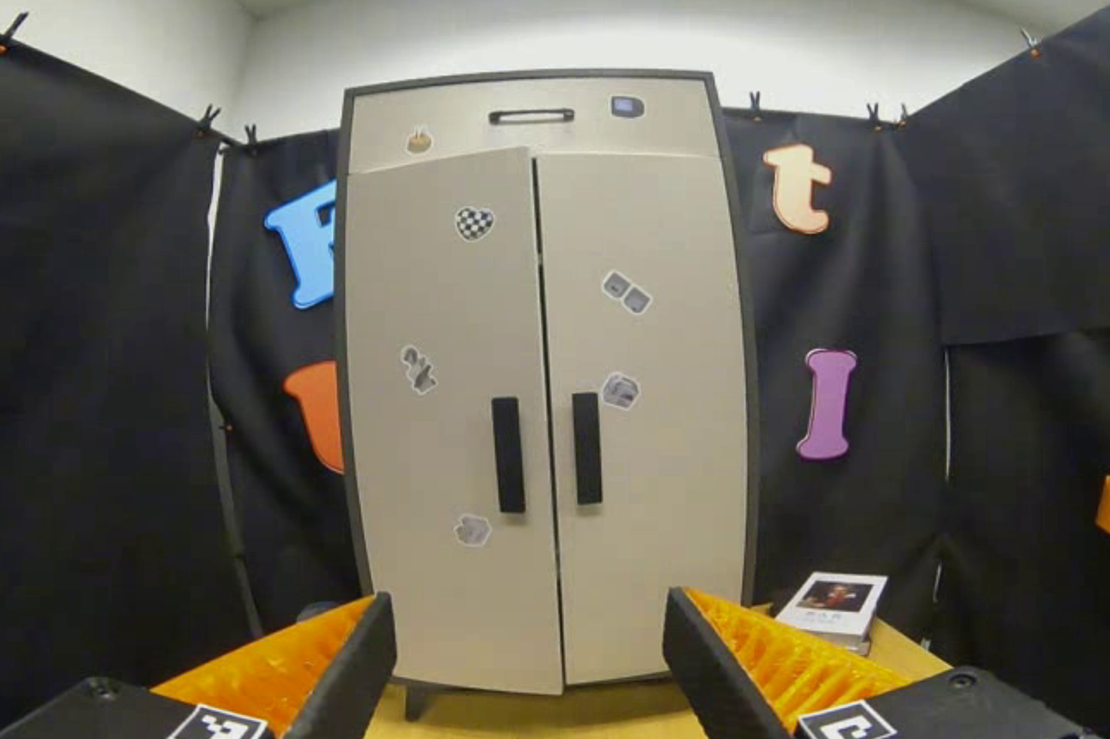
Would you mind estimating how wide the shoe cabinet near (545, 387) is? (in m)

about 0.49 meters

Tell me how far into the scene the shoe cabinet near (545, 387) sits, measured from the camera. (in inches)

about 23 inches

